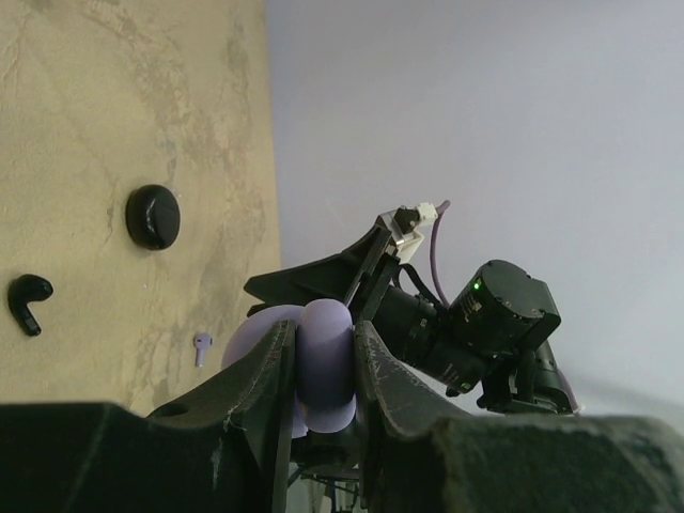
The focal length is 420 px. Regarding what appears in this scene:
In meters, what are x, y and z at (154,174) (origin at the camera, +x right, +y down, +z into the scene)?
(-0.154, -0.068, 0.331)

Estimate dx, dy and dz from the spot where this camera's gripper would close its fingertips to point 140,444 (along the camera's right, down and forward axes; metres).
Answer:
(-0.011, -0.008, -0.109)

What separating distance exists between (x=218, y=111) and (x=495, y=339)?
0.371 metres

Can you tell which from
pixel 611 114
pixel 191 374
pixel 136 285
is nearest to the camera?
pixel 136 285

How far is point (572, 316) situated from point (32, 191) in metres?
0.796

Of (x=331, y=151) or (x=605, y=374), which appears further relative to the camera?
(x=605, y=374)

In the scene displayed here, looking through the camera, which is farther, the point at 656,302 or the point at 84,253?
the point at 656,302

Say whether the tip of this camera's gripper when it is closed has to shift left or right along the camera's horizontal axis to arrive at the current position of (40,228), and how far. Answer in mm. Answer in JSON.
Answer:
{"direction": "left", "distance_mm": 155}

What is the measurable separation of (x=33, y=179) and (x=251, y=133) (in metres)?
0.388

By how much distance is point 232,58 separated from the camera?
506 millimetres

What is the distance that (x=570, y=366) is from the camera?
0.769 meters

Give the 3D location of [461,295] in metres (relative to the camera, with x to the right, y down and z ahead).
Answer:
(0.091, 0.028, 0.333)

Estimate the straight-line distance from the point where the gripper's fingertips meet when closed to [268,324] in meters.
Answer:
0.025

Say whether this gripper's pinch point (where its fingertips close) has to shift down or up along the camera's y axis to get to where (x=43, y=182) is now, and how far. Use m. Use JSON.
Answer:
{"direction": "up", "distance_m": 0.067}

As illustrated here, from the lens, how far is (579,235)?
0.720 m

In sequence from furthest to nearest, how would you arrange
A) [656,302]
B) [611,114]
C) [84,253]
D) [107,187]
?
1. [656,302]
2. [611,114]
3. [107,187]
4. [84,253]

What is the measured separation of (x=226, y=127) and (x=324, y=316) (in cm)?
40.5

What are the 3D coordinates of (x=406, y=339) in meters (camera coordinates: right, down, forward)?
(0.050, 0.066, 0.348)

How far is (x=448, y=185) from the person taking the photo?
2.330 feet

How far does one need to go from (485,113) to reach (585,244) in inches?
11.31

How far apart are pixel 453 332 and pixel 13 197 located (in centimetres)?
30.2

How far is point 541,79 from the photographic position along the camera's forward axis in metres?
0.670

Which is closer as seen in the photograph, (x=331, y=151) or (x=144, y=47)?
(x=144, y=47)

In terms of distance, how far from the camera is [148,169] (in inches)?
12.61

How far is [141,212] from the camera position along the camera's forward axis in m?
0.290

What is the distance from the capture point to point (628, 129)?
0.680 metres

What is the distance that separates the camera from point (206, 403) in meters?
0.077
